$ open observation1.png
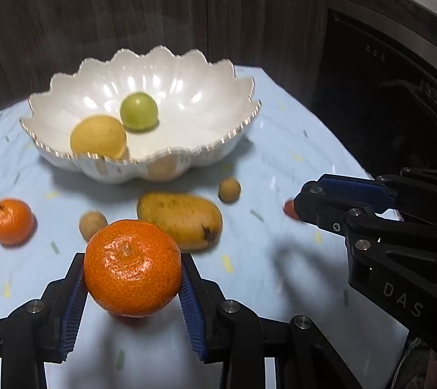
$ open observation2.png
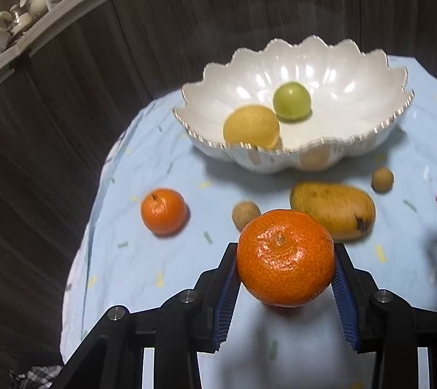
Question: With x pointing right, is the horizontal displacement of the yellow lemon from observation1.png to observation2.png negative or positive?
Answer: positive

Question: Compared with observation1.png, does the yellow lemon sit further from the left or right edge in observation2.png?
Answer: left

